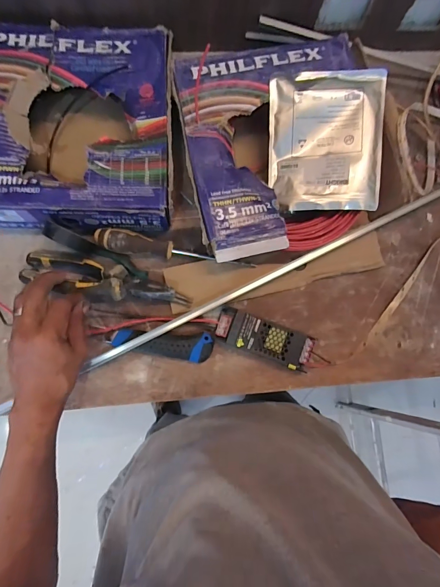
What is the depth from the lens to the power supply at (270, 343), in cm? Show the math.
Edges: (218, 320), (310, 357)
True span across the view ≈ 14.0 cm
Span in pixels = sqrt((310 - 218)^2 + (357 - 320)^2) = 99 px
Focal length ≈ 330 px
Depth = focal length * true span / span in pixels = 330 * 14.0 / 99 = 46.7 cm
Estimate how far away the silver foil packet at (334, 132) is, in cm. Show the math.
Edges: (327, 71), (327, 210)
True span across the view ≈ 19.1 cm
Span in pixels = 210 - 71 = 139 px
Depth = focal length * true span / span in pixels = 330 * 19.1 / 139 = 45.3 cm
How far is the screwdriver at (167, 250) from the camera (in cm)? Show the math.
Edges: (95, 242), (254, 265)
True span across the view ≈ 22.8 cm
Span in pixels = sqrt((254 - 95)^2 + (265 - 242)^2) = 161 px
Depth = focal length * true span / span in pixels = 330 * 22.8 / 161 = 46.7 cm
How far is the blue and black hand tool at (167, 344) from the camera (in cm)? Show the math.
Edges: (106, 342), (213, 346)
True span across the view ≈ 14.8 cm
Span in pixels = sqrt((213 - 106)^2 + (346 - 342)^2) = 107 px
Depth = focal length * true span / span in pixels = 330 * 14.8 / 107 = 45.6 cm
